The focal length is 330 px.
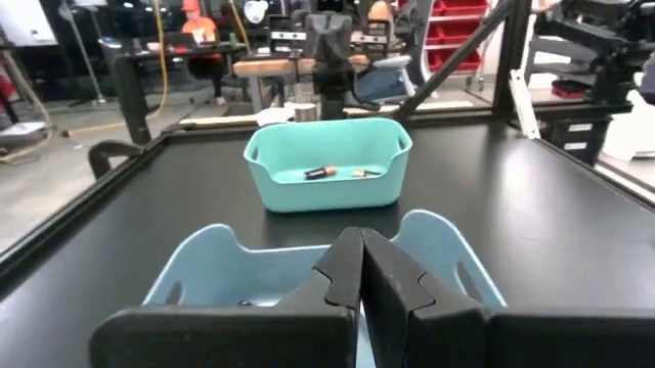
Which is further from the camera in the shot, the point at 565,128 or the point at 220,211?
the point at 565,128

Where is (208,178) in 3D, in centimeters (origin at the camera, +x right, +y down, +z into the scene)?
(-21.1, -1.6, 57.0)

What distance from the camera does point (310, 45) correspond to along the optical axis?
0.495 m

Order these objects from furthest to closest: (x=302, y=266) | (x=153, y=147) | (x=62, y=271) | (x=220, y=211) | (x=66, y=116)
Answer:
(x=66, y=116) > (x=153, y=147) > (x=220, y=211) > (x=62, y=271) > (x=302, y=266)

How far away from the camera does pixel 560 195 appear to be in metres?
0.427

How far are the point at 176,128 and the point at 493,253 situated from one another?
769 mm

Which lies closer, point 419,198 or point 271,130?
point 419,198

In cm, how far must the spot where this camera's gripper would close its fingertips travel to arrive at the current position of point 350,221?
30.5

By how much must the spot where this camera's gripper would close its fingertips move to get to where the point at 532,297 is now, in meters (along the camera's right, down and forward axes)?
(0.163, 0.076, 0.172)

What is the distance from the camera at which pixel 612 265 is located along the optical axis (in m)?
0.308

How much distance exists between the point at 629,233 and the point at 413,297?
1.360ft

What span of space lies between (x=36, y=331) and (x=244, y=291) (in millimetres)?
192

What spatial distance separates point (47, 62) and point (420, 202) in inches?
189.27

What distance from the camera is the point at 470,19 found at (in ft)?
9.417

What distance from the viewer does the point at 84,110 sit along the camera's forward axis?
4165 mm

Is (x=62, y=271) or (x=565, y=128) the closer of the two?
(x=62, y=271)

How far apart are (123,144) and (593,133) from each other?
1001mm

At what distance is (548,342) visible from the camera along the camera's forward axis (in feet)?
0.117

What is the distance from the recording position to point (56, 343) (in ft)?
0.918

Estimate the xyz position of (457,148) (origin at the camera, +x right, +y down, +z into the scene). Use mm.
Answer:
(231, -70, 599)

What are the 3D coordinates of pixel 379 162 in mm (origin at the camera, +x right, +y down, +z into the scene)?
(80, -42, 548)

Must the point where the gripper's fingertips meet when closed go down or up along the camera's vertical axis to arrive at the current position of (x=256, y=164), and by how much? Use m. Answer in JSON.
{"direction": "up", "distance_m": 0.047}

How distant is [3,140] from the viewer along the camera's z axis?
3338mm

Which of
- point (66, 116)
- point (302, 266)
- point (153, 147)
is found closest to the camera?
point (302, 266)

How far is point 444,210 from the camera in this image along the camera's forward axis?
0.420 meters

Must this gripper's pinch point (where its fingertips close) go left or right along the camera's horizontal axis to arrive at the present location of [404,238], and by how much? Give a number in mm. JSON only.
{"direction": "right", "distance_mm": 52}

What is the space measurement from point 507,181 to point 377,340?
1.513 feet
